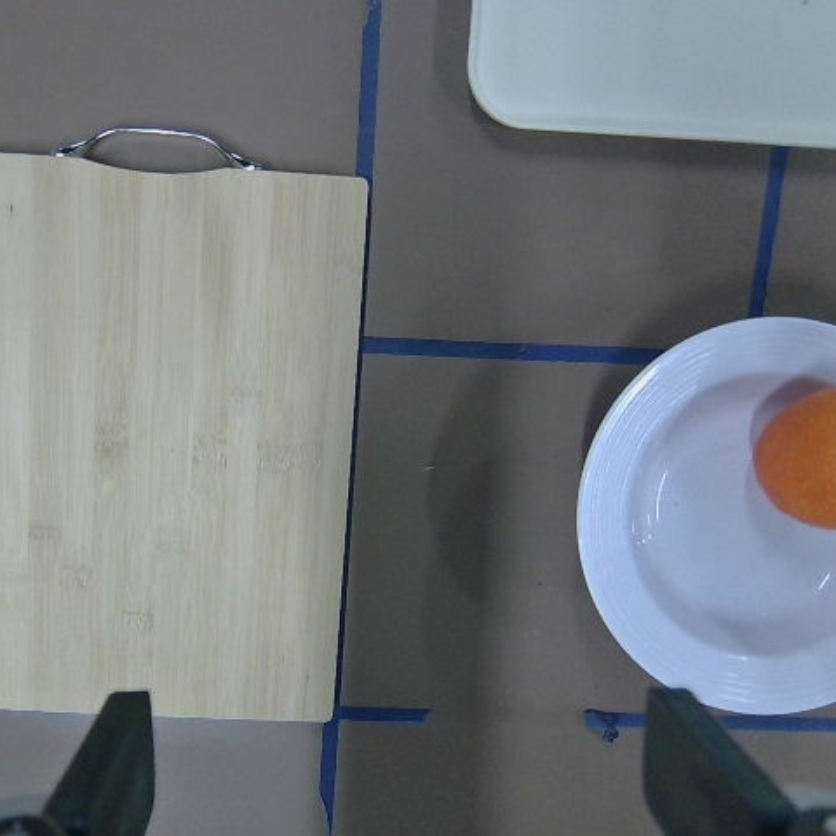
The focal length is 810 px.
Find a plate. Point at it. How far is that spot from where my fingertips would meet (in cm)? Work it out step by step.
Where the fingertips would meet: at (391, 710), depth ≈ 16.0 cm
Plate: at (744, 605), depth ≈ 51.0 cm
Forward = object depth - fingertip depth = 51.0 - 16.0 = 35.0 cm
Right of the fingertips ≈ 25.0 cm
Down from the fingertips ≈ 5.9 cm
Distance = √(forward² + right² + down²) = √(35.0² + 25.0² + 5.9²) = 43.4 cm
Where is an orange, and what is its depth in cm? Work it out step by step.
Location: (817, 453)
Edges: (817, 392), (817, 525)
Size in pixels = 525 - 392 = 133 px
Physical size ≈ 7.3 cm
Distance = focal length × physical size / size in pixels = 810 × 7.3 / 133 = 44.5 cm
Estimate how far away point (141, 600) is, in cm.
49.3
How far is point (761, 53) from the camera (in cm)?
45.6
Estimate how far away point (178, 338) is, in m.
0.465
